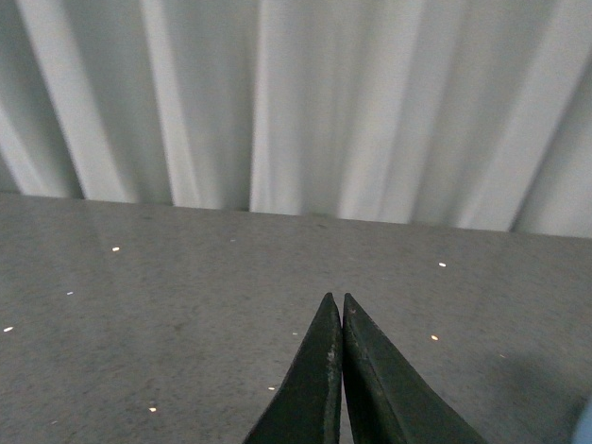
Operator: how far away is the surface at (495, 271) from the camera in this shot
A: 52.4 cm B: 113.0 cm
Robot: A
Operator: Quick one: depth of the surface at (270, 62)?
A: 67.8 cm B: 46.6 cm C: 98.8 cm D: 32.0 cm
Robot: B
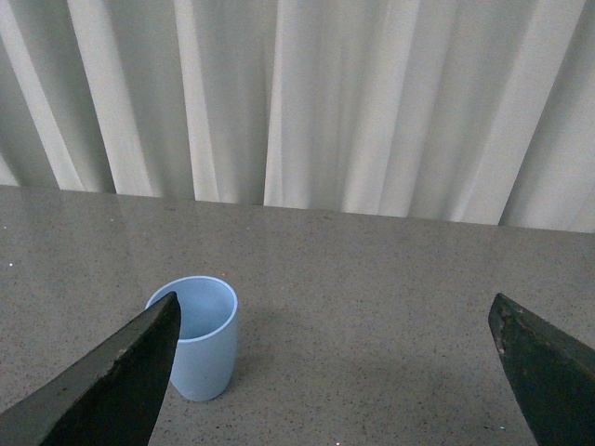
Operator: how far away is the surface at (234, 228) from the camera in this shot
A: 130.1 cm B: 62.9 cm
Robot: B
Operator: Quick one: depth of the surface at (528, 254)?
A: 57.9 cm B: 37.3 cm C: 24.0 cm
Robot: A
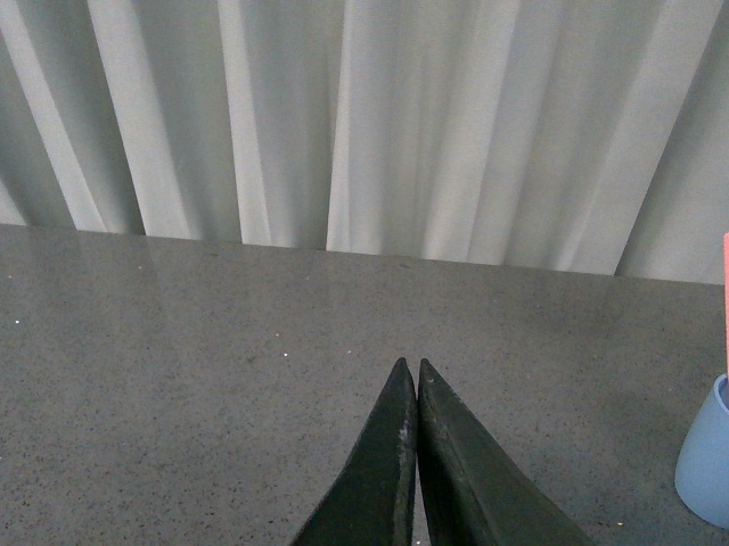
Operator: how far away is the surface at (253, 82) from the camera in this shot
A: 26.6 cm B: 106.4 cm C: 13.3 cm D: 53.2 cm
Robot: D
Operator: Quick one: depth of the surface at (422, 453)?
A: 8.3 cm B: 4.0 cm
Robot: A
